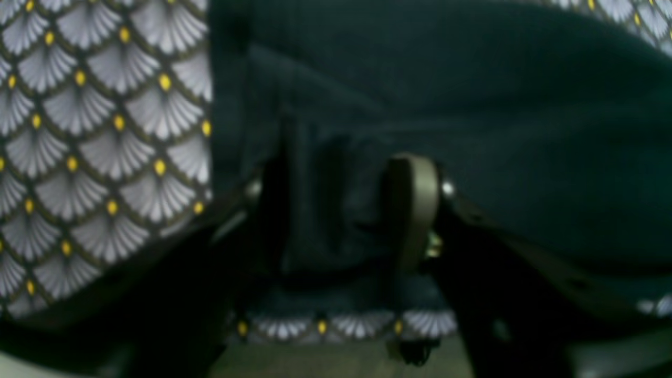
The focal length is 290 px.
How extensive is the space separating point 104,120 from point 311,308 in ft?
0.434

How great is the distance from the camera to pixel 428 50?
0.122 meters

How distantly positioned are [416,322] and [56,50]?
0.712 ft

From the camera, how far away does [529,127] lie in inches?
5.07

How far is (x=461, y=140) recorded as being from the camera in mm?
125

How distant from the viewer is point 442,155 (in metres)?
0.123

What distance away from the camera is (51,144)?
0.130 metres

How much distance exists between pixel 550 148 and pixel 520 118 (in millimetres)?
20

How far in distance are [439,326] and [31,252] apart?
0.204 m

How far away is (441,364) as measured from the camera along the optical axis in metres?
0.925

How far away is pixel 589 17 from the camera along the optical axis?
13.3 cm

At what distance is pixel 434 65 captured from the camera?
0.403 feet

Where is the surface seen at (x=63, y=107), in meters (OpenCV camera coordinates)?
(-0.128, -0.039, 0.130)

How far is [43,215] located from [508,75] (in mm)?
224

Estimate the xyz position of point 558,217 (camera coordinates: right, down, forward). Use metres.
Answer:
(0.100, 0.012, 0.130)

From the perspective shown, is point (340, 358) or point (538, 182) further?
point (340, 358)

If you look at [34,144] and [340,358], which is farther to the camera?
[340,358]

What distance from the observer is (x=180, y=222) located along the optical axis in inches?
5.41

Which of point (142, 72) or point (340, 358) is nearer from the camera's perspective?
point (142, 72)

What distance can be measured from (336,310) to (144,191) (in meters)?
0.109

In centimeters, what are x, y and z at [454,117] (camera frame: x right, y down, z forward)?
(4.9, -3.2, 12.5)
